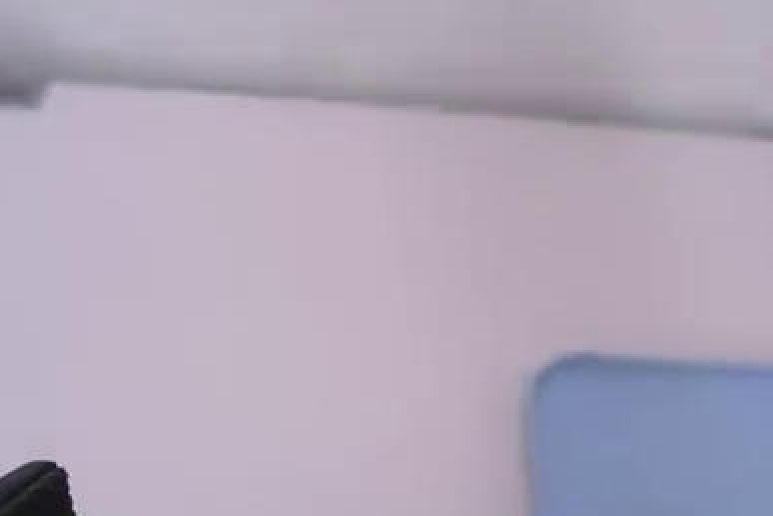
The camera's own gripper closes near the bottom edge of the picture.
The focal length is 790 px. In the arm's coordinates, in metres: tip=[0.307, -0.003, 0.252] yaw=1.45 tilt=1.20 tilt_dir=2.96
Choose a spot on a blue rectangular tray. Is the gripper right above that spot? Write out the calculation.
Blue rectangular tray: at (732, 475)
Where the gripper would land: below the picture
Gap right in the picture: about 0.192 m
Gap up in the picture: about 0.140 m
Picture right, in the arm's axes = (cos(yaw), sin(yaw)) = (cos(1.45), sin(1.45)) = (0.121, 0.993)
Picture up, in the arm's axes = (-sin(yaw), cos(yaw)) = (-0.993, 0.121)
Move = gap right * picture right + gap up * picture up = 0.192 * (0.121, 0.993) + 0.140 * (-0.993, 0.121) = (-0.116, 0.208) m
New position = tip + move = (0.307, -0.003) + (-0.116, 0.208) = (0.191, 0.205) m
Length of the move = sqrt((-0.116)^2 + 0.208^2) = 0.238 m
Lined up (within 0.02 m)? 0.238 >= 0.02, so no
